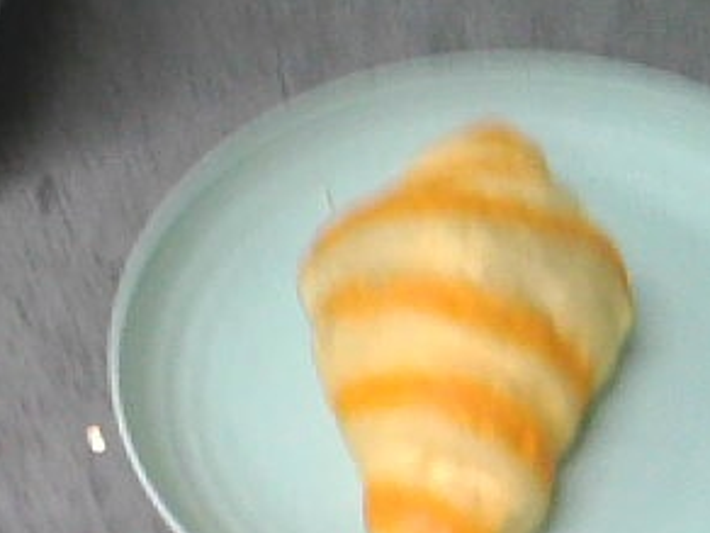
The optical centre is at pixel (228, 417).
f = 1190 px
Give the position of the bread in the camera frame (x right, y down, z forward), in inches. (2.3, -1.1, 11.2)
